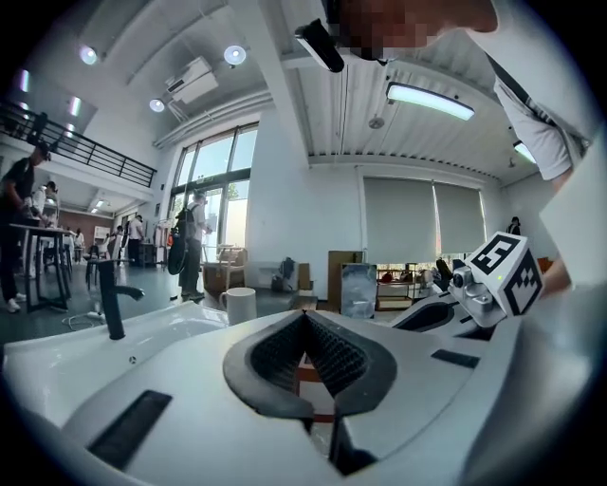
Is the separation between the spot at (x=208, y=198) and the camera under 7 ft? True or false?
false
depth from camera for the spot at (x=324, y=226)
It's about 9.5 ft away.
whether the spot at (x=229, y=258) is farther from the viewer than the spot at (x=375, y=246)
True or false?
false
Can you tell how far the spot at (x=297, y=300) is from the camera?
Maybe 8.0 ft.
